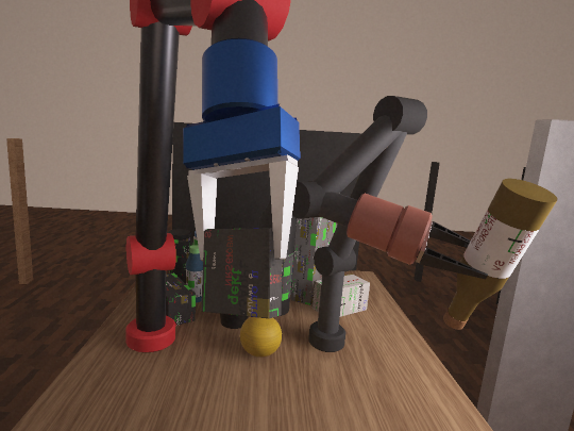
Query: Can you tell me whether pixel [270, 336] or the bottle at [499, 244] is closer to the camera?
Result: The bottle at [499, 244].
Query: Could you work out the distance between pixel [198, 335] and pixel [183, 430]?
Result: 10.1 in.
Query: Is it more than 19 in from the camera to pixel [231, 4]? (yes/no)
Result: No.
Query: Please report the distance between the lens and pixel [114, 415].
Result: 21.8 in.
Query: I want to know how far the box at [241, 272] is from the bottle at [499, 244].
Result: 13.3 in.
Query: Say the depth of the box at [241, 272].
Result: 12.8 in.
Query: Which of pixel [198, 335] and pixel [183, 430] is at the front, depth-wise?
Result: Pixel [183, 430].
